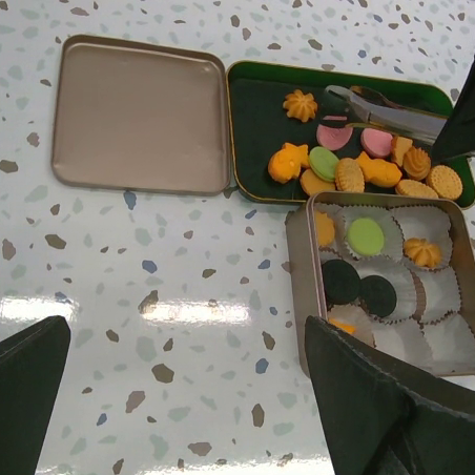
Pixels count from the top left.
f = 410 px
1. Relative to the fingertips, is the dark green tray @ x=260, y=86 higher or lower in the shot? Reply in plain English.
The dark green tray @ x=260, y=86 is higher in the shot.
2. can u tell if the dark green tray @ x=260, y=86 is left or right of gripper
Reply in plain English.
The side of the gripper that the dark green tray is on is the right.
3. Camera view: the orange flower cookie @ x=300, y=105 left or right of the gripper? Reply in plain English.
The orange flower cookie @ x=300, y=105 is positioned to the gripper's right.
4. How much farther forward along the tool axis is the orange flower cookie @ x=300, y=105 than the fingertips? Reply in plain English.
The approach depth from the fingertips to the orange flower cookie @ x=300, y=105 is about 0.378m.
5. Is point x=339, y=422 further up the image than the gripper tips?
No.
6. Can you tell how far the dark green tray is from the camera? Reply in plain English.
The range from the camera to the dark green tray is 0.502m.
